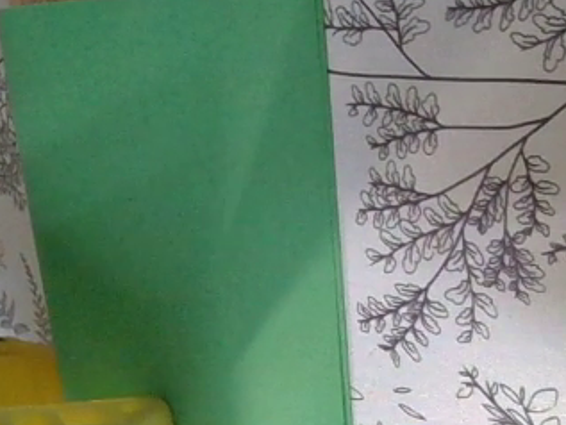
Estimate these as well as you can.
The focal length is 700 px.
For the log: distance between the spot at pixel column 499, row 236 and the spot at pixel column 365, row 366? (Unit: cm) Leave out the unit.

4.2

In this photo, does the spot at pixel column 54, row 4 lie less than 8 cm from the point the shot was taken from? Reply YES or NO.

NO

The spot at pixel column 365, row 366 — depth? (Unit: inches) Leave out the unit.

5.5

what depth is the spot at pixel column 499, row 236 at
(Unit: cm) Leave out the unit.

11.4

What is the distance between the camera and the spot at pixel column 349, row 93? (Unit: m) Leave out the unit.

0.127

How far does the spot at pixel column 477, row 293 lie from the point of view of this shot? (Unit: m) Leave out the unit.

0.119

